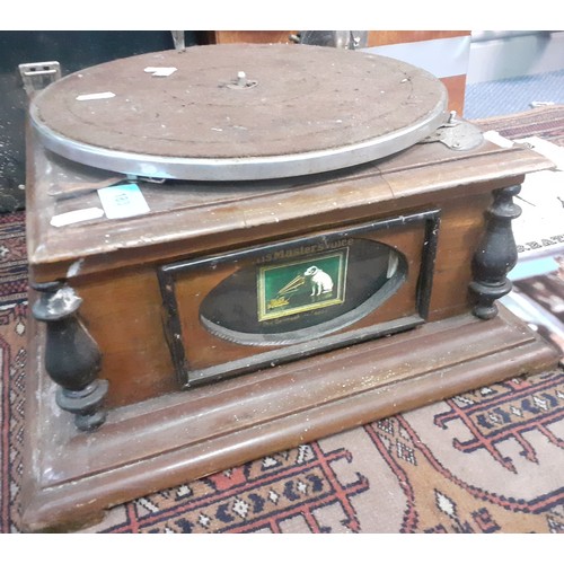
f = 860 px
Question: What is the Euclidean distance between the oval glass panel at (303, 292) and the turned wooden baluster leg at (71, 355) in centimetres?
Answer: 17

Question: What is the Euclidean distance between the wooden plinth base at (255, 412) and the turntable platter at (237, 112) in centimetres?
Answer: 22

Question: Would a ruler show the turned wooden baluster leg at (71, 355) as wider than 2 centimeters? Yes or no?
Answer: yes

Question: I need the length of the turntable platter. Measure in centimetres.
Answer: 30

